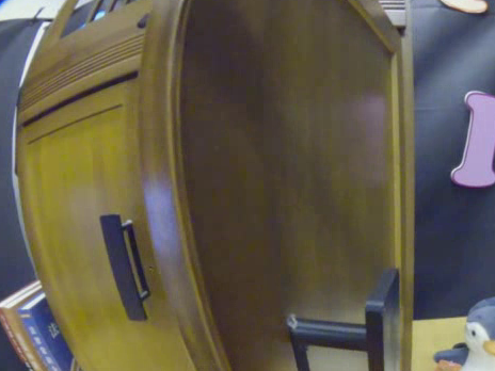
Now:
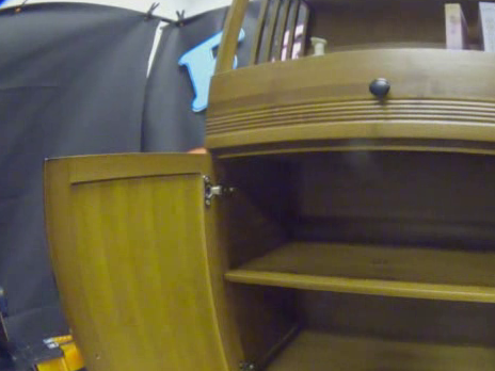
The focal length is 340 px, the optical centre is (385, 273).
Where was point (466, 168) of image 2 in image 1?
hidden
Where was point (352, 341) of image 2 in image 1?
hidden
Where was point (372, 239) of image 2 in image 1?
hidden
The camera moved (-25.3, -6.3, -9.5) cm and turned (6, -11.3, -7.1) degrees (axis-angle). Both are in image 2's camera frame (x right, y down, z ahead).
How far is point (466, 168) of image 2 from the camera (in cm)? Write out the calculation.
Match in image 1: hidden, so can't triangulate
Depth ≈ 74.7 cm
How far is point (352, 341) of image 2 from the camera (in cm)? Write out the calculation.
Match in image 1: hidden, so can't triangulate
Depth ≈ 87.2 cm
